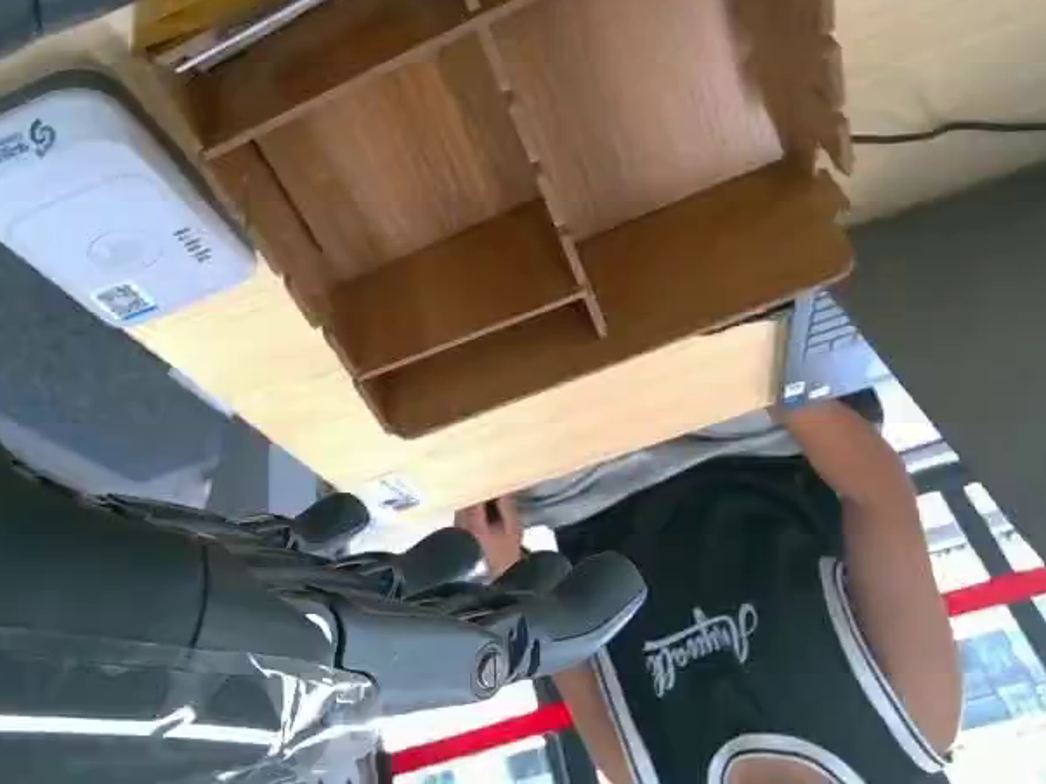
How long is the white card sensor in actual size? Round it. around 12 cm
Along the viewing direction, how far away is the tray? Round it. around 28 cm
